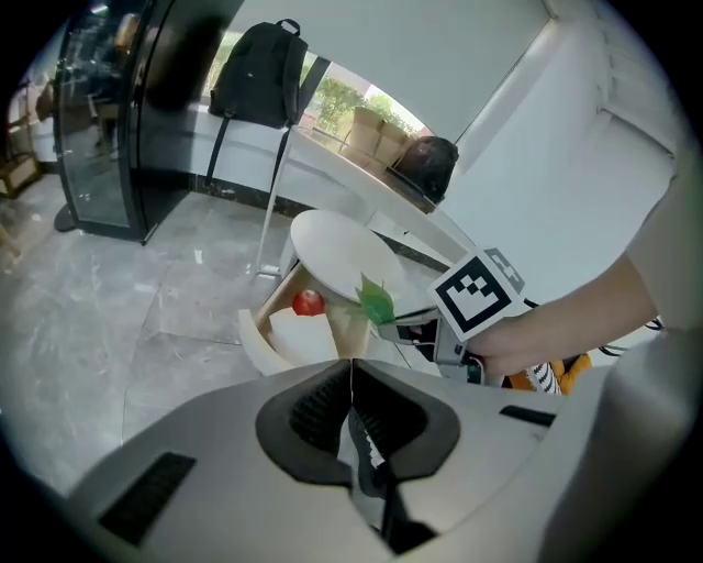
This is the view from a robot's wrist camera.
**checking depth order, the spot at pixel (x=291, y=205) or the spot at pixel (x=454, y=214) nearer the camera?**
spot at pixel (x=291, y=205)

**What's the distance to the spot at pixel (x=425, y=217) from the camera position (centimetres)? Digits only.**
18.7

**Is the spot at pixel (x=458, y=179) less than 41 centimeters away from where the picture was taken?**
no

**Would the spot at pixel (x=447, y=302) be farther from the viewpoint than the spot at pixel (x=359, y=283)?**
no

**What's the depth of the spot at pixel (x=482, y=191) in this frame (centimetres)? Digits only.**
93.0

